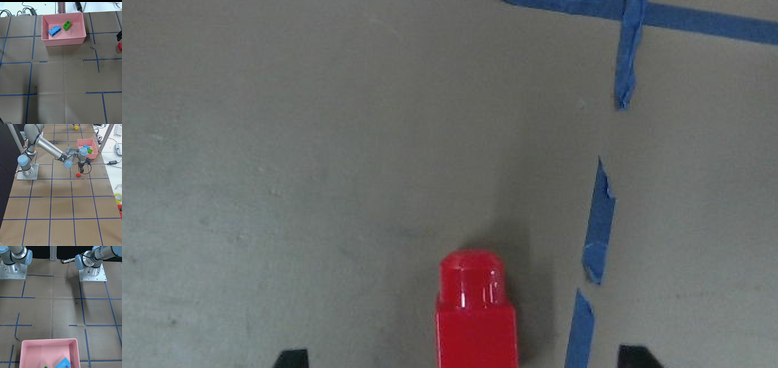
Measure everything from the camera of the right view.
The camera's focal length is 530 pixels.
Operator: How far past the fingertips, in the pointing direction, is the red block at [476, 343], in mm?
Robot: 42 mm
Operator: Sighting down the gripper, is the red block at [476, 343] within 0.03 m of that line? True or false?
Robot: true
